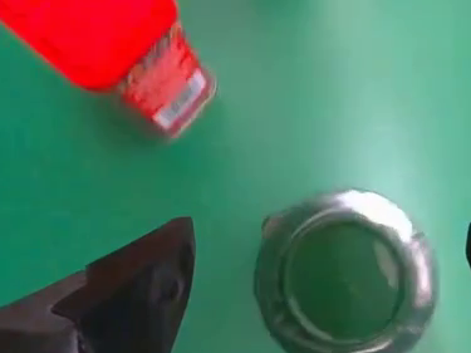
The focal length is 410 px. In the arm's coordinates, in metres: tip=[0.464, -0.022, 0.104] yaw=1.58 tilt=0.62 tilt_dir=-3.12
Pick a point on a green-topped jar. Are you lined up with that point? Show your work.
Green-topped jar: at (344, 279)
Going straight down, the gripper lands at: (335, 235)
Gap right in the image: about 0.002 m
Gap up in the image: about -0.011 m
Image right, in the arm's axes = (cos(yaw), sin(yaw)) = (cos(1.58), sin(1.58)) = (-0.009, 1.000)
Image up, in the arm's axes = (-sin(yaw), cos(yaw)) = (-1.000, -0.009)
Move = gap right * image right + gap up * image up = 0.002 * (-0.009, 1.000) + (-0.011) * (-1.000, -0.009) = (0.011, 0.002) m
Goal = tip + move = (0.464, -0.022) + (0.011, 0.002) = (0.475, -0.020) m
Length of the move = sqrt(0.011^2 + 0.002^2) = 0.011 m
Lined up (within 0.02 m)? 0.011 < 0.02, so yes
